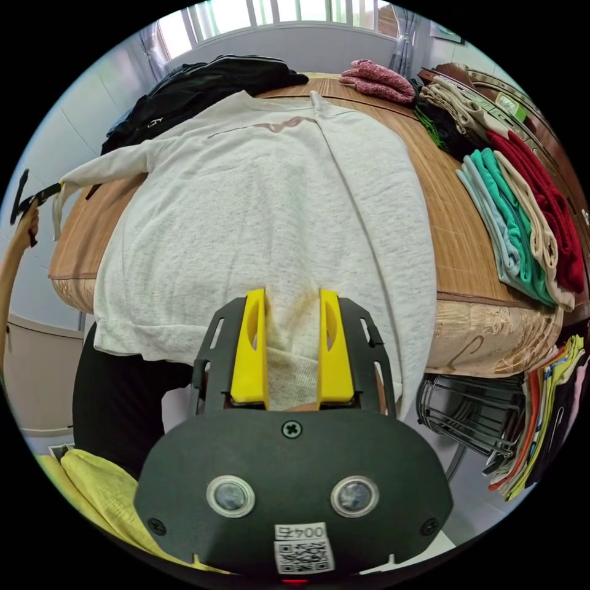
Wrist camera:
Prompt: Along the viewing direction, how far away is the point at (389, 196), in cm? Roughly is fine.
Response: Somewhere near 16 cm.

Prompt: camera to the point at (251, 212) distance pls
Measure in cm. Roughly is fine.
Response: Approximately 20 cm.

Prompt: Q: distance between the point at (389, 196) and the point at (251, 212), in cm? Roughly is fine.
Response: Roughly 17 cm.

